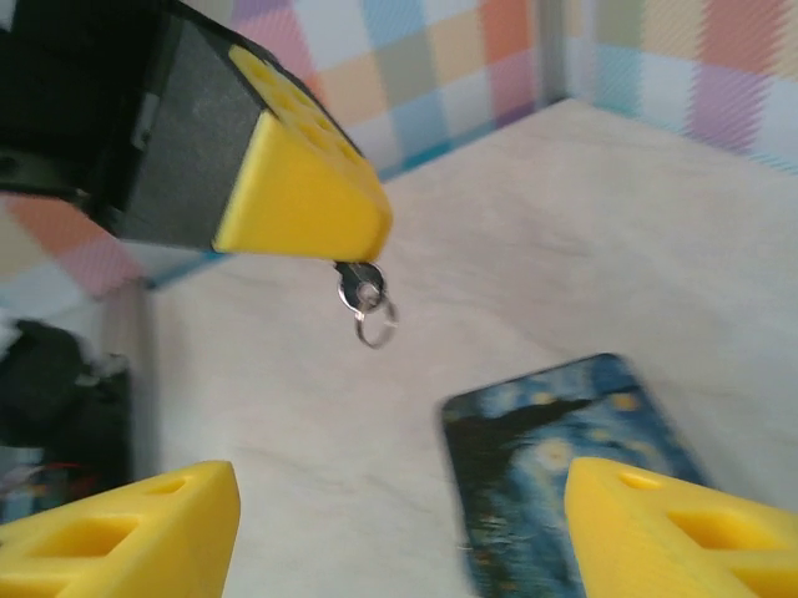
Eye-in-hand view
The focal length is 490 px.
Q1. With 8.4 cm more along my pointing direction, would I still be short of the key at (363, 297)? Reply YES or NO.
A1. NO

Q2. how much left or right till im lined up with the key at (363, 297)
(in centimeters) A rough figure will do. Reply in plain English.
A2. Seen from the wrist camera, the key at (363, 297) is offset from the fingertips by 1 cm to the left.

